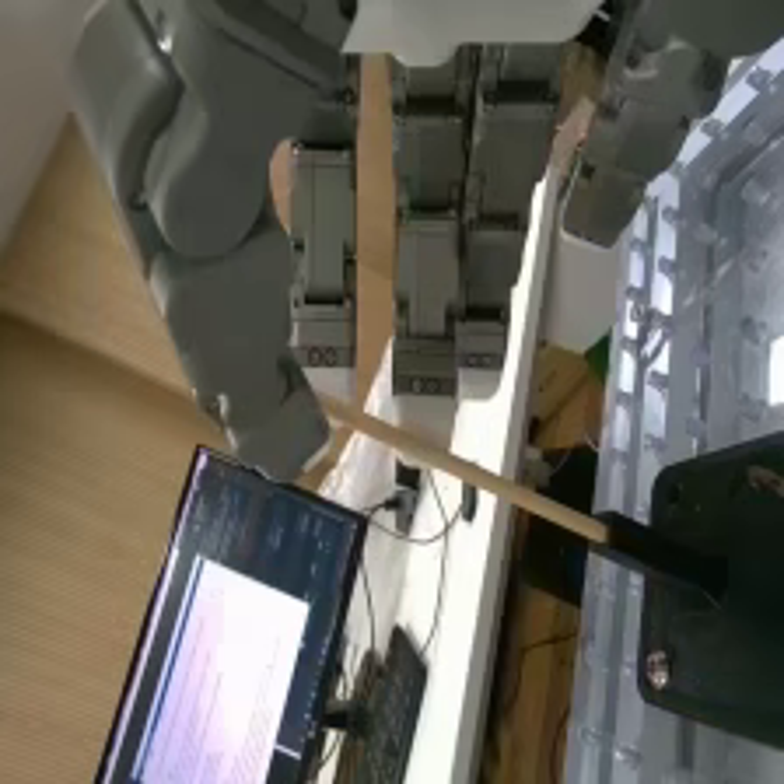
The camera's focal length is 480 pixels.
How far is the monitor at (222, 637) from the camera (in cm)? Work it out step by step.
Physical size ≈ 32.2 cm
Edge pixels: (149, 615), (333, 671)
Size in the image = √((333 − 149)² + (671 − 615)²) = 192 px
Distance = focal length × physical size ÷ size in the image = 480 × 32.2 ÷ 192 = 80.5 cm
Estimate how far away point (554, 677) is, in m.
1.445
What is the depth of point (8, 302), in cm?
226.7
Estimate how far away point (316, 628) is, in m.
0.811
